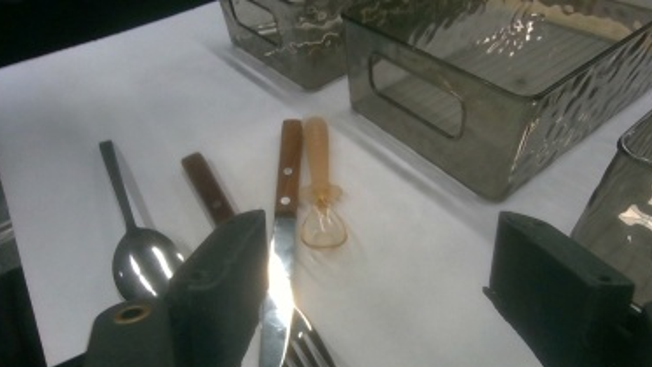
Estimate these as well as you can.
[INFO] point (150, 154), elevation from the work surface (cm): 0.0
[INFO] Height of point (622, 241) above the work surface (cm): 3.6
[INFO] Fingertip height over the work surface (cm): 9.4
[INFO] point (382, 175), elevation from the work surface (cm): 0.0
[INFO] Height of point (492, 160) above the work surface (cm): 3.3
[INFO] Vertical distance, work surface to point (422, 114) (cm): 3.0
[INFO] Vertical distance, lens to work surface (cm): 18.3
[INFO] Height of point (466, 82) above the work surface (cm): 7.2
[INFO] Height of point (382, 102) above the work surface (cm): 2.5
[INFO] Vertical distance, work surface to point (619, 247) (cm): 3.1
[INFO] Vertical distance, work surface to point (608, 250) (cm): 2.6
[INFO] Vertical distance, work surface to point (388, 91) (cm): 3.6
